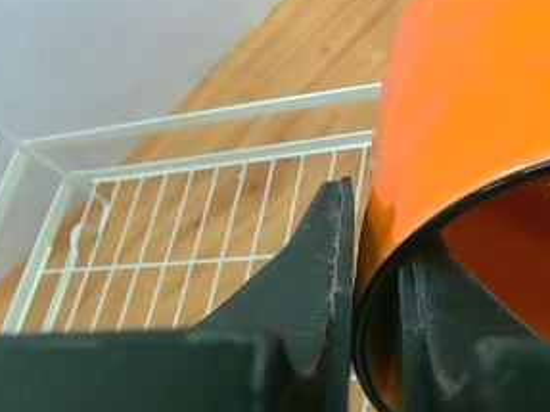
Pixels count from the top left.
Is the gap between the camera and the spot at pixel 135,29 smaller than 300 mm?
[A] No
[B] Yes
[A]
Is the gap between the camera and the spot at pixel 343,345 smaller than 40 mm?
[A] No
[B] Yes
[A]
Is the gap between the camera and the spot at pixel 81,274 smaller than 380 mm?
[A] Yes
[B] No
[B]
